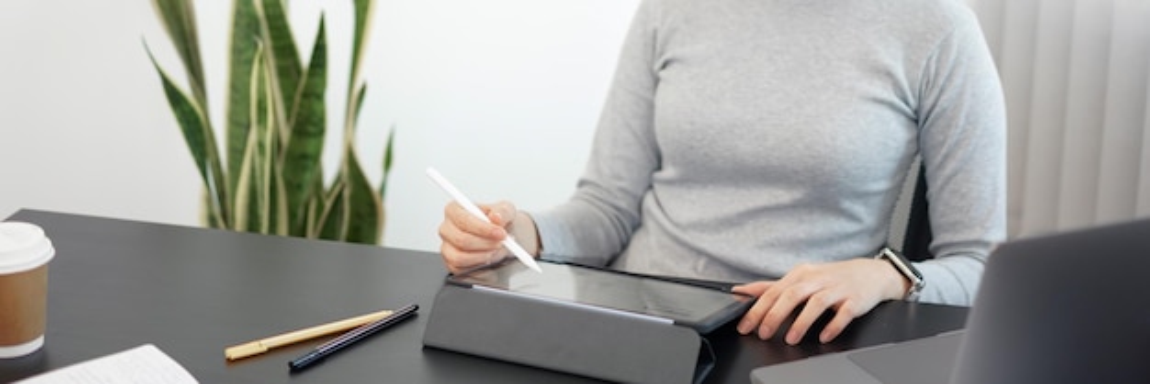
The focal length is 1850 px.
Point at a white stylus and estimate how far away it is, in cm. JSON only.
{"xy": [480, 214], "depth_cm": 164.9}
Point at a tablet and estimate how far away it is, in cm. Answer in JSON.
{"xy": [614, 293], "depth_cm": 148.9}
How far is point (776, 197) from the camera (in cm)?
185.9
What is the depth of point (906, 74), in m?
1.83
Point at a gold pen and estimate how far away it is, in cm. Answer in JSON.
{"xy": [300, 335], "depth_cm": 147.4}
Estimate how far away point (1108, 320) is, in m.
1.19
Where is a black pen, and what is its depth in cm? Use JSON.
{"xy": [351, 338], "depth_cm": 147.0}
